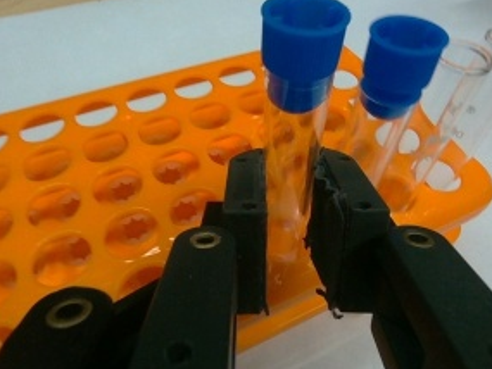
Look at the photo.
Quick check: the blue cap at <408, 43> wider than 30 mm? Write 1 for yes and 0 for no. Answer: 0
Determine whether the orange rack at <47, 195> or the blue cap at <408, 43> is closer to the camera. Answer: The blue cap, it seems.
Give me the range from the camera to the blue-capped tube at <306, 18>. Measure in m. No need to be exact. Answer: It's roughly 0.07 m from the lens.
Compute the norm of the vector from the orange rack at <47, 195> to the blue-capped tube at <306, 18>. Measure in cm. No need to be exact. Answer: It comes to 12 cm.
